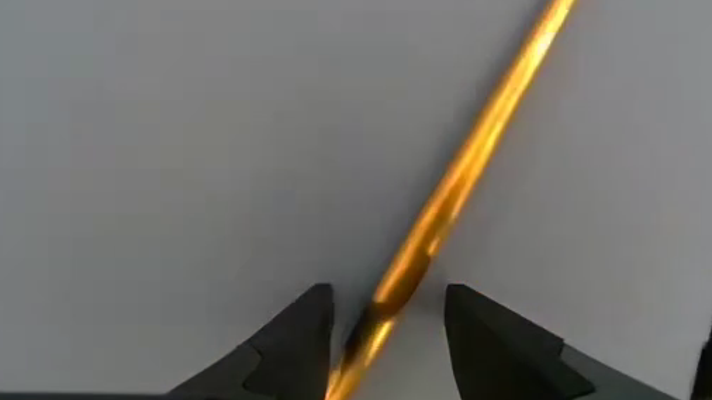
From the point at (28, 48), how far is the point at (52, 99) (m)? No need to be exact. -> approx 0.01 meters
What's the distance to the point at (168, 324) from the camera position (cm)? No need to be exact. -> The depth is 10 centimeters.
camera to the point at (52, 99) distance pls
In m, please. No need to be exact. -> Maybe 0.09 meters.
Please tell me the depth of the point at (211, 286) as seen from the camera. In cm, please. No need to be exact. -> 10 centimeters from the camera.
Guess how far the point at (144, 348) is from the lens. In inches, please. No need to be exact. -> I'd say 4 inches.
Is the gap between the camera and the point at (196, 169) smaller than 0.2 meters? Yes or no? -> yes
